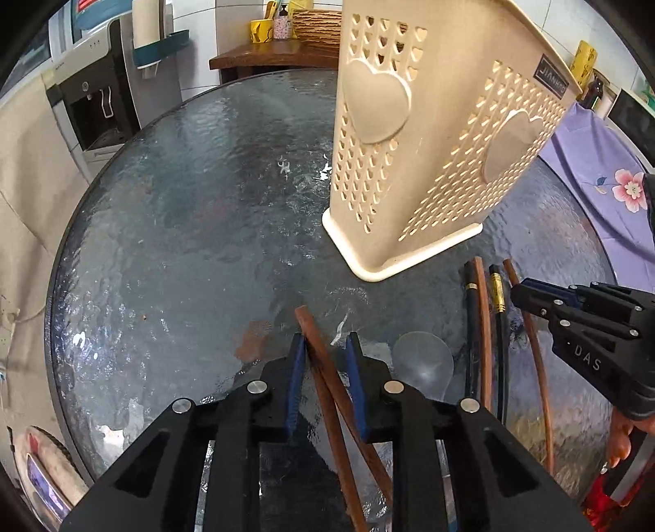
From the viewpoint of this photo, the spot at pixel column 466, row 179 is 10cm away.
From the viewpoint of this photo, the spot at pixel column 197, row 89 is 60cm away.
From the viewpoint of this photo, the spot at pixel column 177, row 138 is 22cm away.
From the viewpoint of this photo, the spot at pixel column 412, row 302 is 15cm away.
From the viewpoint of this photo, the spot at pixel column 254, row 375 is 12cm away.
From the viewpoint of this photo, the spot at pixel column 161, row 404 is 10cm away.
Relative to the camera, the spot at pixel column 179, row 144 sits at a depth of 22cm.
